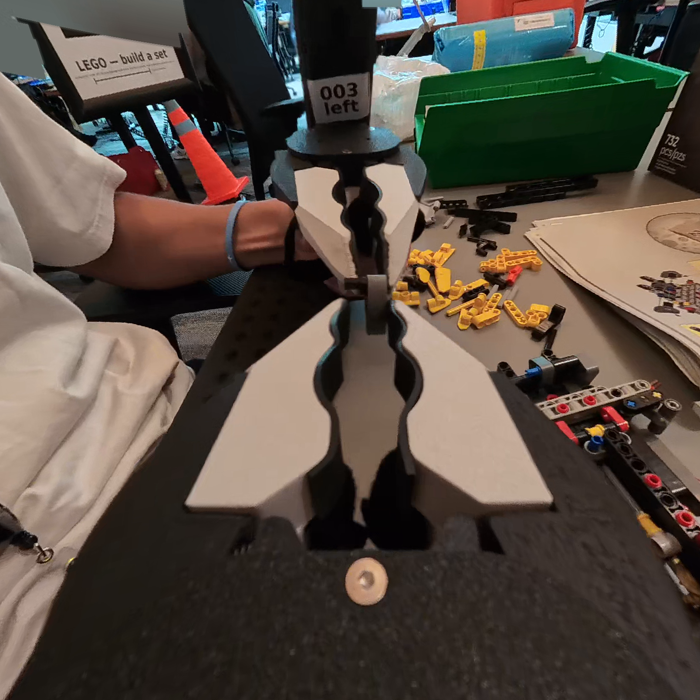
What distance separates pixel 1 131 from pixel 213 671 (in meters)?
0.392

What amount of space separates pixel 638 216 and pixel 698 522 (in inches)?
13.55

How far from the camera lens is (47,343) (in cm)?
24.2

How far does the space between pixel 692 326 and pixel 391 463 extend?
21.4 cm

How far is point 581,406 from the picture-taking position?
186 millimetres

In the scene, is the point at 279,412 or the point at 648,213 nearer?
the point at 279,412

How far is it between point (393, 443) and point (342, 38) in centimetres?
23.6

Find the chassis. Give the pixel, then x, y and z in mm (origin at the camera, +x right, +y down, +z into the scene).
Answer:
(633,455), at (132, 49, 156)

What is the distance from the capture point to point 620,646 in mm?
42

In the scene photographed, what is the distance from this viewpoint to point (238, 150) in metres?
3.268

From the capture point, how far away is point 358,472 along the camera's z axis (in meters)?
0.210

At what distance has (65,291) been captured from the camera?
1.460 metres

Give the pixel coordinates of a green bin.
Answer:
(534, 120)

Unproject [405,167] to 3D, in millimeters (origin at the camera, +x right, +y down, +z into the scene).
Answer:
(34, -109, 204)

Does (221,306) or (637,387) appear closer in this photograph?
(637,387)

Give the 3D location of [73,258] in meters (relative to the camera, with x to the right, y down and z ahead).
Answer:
(-0.263, -0.089, 0.353)

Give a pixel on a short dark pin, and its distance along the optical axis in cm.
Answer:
(353, 284), 14.8 cm

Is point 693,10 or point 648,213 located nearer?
point 648,213

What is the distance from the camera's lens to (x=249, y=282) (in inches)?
13.47

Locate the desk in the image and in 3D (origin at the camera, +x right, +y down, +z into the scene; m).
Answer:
[624,202], at (0.317, -0.170, 0.378)

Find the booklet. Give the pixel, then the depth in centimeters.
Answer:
[678,283], 26.4 centimeters

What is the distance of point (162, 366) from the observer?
0.302m
